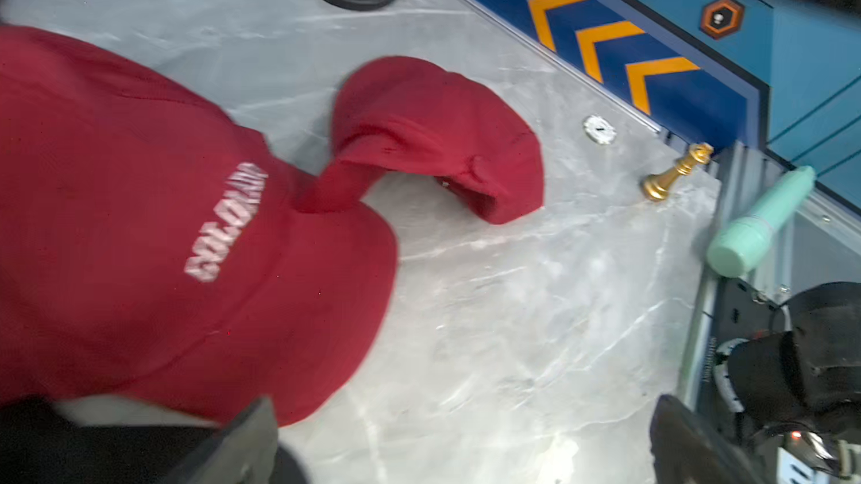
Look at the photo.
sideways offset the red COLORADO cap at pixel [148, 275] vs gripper 159 mm to the left.
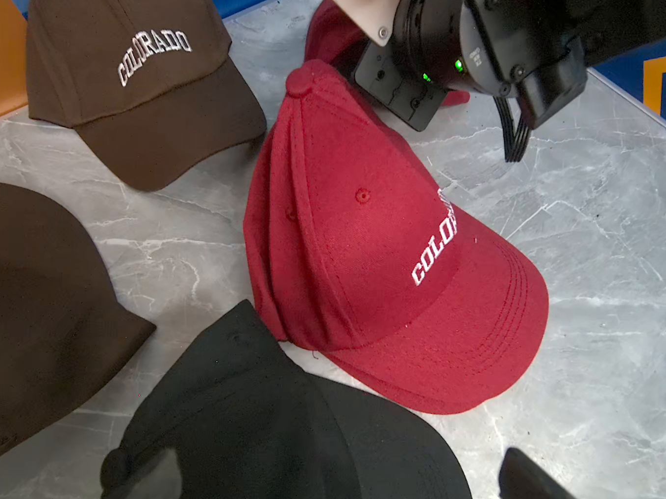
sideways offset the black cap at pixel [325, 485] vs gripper 9 mm to the left.
